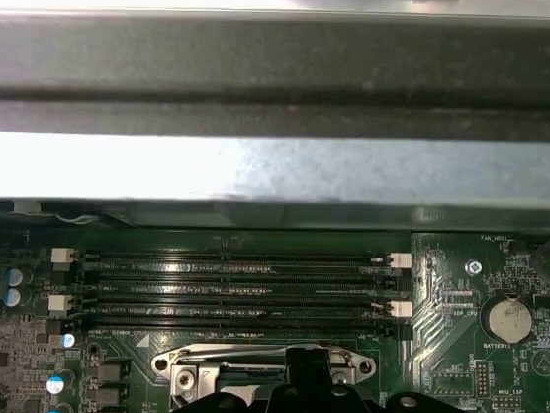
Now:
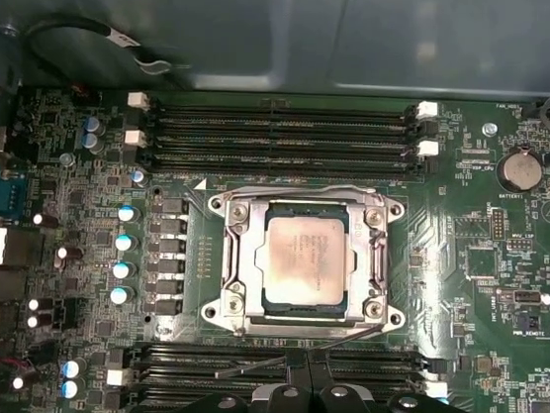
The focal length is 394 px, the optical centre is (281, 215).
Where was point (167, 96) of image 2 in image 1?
[101, 236]
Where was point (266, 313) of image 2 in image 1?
out of view
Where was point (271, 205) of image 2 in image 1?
[222, 369]
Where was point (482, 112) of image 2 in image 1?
[465, 247]
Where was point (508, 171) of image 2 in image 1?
[494, 321]
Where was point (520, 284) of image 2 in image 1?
out of view
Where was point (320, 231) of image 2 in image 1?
hidden
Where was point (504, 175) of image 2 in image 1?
[489, 326]
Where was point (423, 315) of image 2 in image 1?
out of view
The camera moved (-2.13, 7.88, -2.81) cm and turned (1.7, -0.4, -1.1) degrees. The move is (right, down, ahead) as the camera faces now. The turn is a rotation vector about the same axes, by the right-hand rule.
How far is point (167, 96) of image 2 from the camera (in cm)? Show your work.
In image 1: (101, 236)
Lens distortion: small
Without the rotation = (101, 236) rotated by (-1.7, 0.4, 1.1) degrees = (103, 244)
Shift in y = 244 - 96 = 148 px
Pixels from centre = 244 - 215 = 29 px
Depth = (focal length · move down - pixels from centre · move ahead) / shift = (394 · 7.88 - 29 · (-2.81)) / 148 = (3104.72 - (-81.49)) / 148 = 3186.21 / 148 = 21.5 cm
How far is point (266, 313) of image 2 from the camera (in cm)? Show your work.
In image 1: out of view, so can't triangulate
Depth ≈ 19.7 cm
